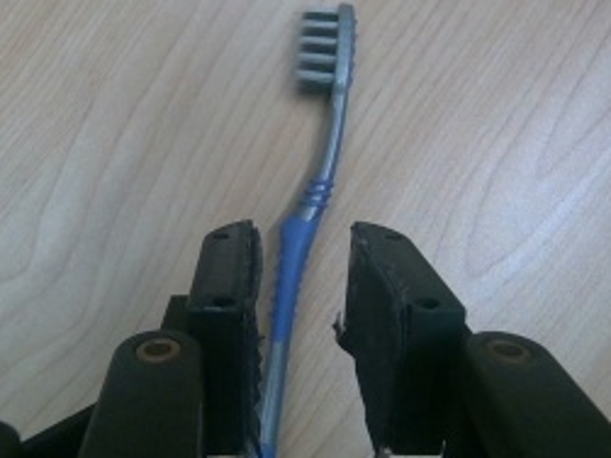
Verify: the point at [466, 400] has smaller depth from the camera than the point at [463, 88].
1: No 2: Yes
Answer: 2
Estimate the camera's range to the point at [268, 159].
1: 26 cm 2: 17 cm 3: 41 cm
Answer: 2
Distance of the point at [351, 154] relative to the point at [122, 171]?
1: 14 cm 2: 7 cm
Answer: 2
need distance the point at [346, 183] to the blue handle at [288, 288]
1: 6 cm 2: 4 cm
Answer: 2
